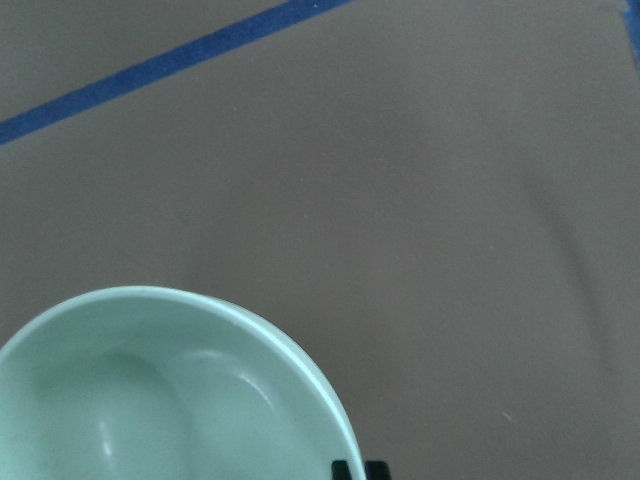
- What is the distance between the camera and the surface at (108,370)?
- Approximately 18.4 centimeters.
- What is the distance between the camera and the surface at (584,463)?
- Approximately 19.4 centimeters.
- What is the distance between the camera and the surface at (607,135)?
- Approximately 18.2 centimeters.
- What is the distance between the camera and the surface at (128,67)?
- Approximately 20.7 centimeters.
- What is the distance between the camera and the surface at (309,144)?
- Approximately 19.9 centimeters.
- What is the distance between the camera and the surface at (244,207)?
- Approximately 20.5 centimeters.
